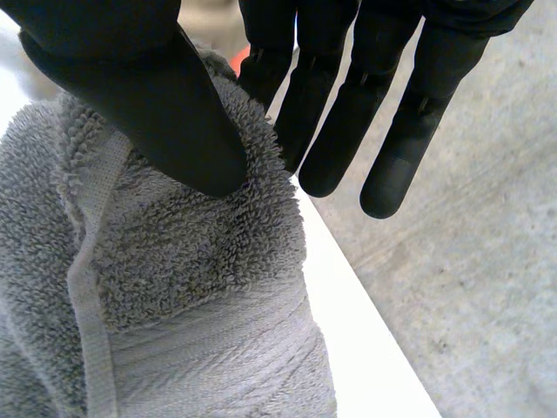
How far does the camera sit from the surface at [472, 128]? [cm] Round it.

66 cm

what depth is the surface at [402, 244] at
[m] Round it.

0.70 m

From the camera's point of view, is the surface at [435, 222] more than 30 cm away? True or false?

true

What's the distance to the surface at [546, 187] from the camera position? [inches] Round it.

23 in

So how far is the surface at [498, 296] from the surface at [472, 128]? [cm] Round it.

31 cm

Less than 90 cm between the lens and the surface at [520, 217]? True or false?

true

